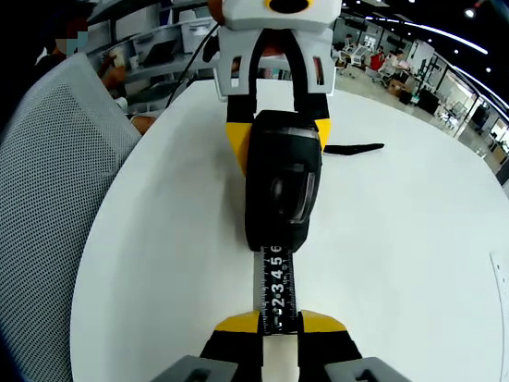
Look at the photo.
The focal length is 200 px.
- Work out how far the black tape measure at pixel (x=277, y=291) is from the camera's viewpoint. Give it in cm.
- Roughly 12.0 cm.
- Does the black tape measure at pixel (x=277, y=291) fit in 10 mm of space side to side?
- no
